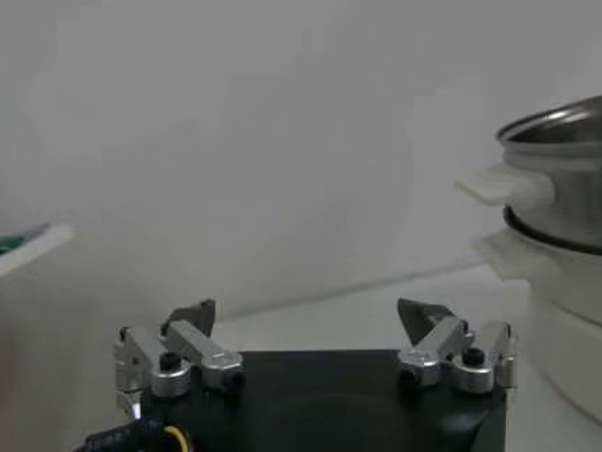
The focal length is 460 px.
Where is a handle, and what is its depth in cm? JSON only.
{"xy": [503, 184], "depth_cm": 33.1}
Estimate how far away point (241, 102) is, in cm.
64.8
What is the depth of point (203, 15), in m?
0.627
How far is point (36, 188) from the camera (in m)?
0.689
